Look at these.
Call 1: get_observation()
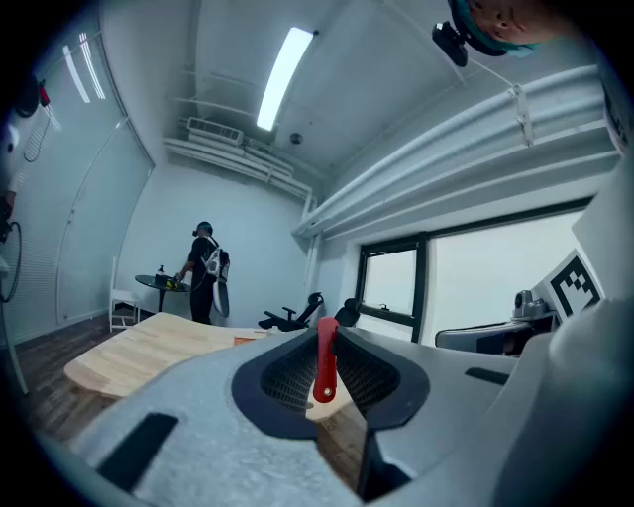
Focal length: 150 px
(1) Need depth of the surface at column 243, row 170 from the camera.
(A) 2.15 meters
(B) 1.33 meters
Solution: (A) 2.15 meters
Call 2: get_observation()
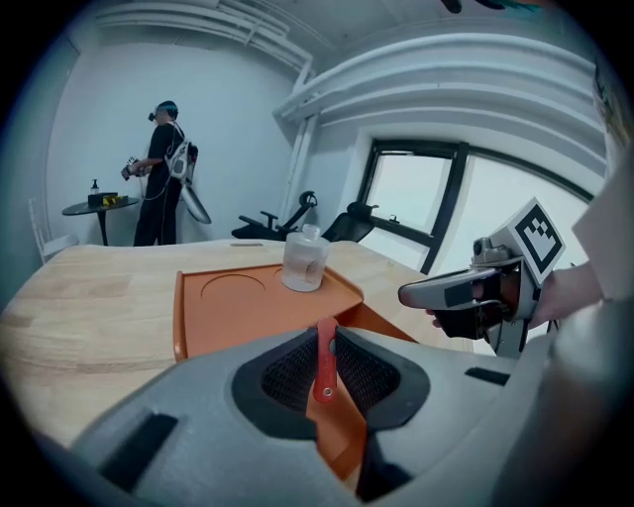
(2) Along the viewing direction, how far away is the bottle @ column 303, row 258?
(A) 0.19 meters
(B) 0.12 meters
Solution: (A) 0.19 meters
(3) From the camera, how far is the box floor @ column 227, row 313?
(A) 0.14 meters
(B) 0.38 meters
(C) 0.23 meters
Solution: (A) 0.14 meters
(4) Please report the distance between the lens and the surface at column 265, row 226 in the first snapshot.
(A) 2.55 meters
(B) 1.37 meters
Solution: (A) 2.55 meters
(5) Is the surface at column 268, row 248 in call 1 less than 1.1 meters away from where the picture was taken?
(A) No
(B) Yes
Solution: (A) No
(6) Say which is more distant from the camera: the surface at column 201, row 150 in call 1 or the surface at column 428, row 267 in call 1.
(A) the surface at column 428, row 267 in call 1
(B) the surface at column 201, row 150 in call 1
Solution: (B) the surface at column 201, row 150 in call 1
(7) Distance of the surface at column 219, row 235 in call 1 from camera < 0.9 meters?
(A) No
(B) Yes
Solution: (A) No
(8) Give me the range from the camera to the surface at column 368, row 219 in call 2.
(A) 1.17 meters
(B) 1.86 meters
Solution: (A) 1.17 meters
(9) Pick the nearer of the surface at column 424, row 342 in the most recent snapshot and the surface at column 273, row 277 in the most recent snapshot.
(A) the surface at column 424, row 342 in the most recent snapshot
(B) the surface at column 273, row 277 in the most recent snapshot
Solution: (B) the surface at column 273, row 277 in the most recent snapshot
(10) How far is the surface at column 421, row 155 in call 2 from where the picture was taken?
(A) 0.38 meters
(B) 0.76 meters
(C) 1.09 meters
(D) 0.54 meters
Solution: (C) 1.09 meters
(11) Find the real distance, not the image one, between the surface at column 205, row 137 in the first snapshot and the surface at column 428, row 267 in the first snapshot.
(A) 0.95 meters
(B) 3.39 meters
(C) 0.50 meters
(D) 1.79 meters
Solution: (B) 3.39 meters
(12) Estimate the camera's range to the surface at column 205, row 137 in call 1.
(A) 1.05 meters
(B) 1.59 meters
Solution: (B) 1.59 meters
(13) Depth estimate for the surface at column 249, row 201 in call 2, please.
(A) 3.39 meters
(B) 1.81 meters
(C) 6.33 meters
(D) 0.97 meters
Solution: (B) 1.81 meters
